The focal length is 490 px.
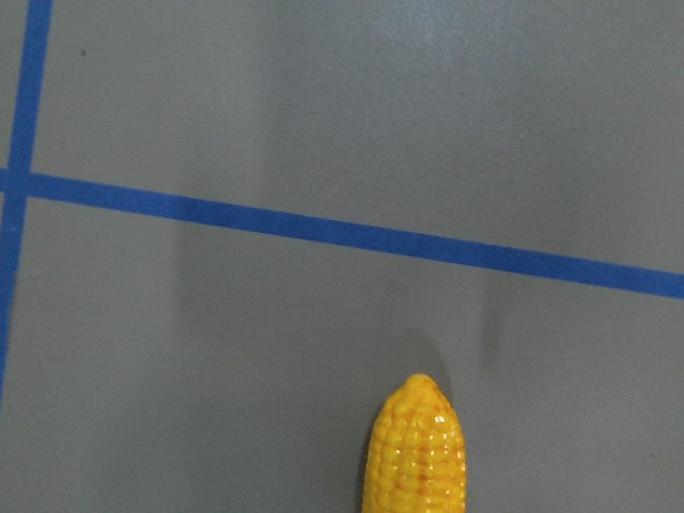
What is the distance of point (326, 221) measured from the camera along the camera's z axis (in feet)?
0.664

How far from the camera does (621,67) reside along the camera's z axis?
0.638 feet

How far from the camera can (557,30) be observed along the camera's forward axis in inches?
7.64

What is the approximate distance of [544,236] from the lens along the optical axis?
0.657 feet

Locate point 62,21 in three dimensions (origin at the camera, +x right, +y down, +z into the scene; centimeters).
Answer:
(-11.4, -9.5, 20.0)

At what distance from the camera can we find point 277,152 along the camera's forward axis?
201 mm

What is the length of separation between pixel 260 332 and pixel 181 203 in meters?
0.063

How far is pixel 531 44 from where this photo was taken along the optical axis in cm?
19.5

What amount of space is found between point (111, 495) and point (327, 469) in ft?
0.313

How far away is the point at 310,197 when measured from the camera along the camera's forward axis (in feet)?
0.662

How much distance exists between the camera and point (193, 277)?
0.206 m

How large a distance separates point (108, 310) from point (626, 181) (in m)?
0.220

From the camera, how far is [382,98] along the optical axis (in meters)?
0.198

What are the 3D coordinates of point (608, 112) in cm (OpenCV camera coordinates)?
(10.6, -5.7, 19.6)

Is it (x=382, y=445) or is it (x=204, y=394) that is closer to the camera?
(x=382, y=445)

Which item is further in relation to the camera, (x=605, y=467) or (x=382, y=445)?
(x=605, y=467)

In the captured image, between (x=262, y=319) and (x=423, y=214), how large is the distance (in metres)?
0.080

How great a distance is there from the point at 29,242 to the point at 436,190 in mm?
171

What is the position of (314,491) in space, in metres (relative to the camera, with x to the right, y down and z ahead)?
(-0.012, 0.101, 0.211)

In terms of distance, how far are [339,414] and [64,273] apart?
13.0 centimetres
